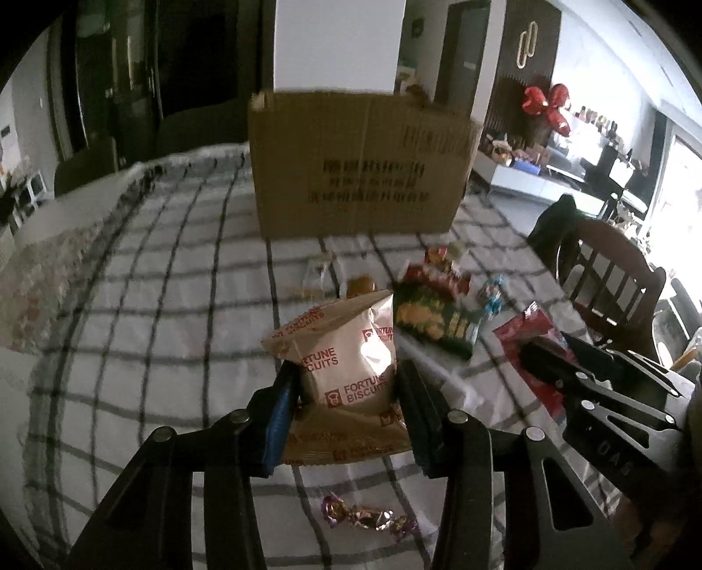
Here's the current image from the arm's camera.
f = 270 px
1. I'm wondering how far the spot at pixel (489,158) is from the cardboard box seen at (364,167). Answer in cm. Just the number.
224.9
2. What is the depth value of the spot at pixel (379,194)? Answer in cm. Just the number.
26.9
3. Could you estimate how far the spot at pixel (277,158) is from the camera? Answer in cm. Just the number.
21.8
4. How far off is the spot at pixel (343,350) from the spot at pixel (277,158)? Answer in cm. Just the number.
19.5
